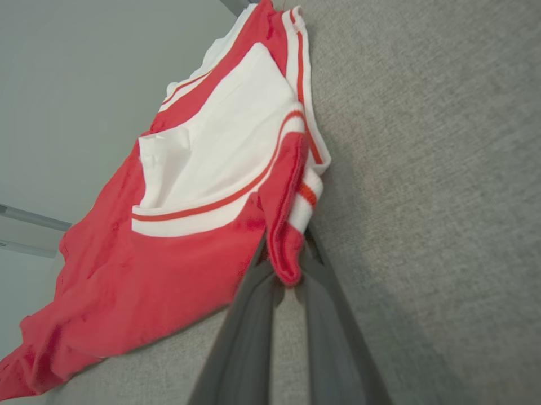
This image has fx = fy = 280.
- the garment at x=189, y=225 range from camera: 0.141 metres.
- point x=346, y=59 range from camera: 0.131 metres.
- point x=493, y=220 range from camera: 0.073 metres.
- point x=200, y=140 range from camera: 0.178 metres.
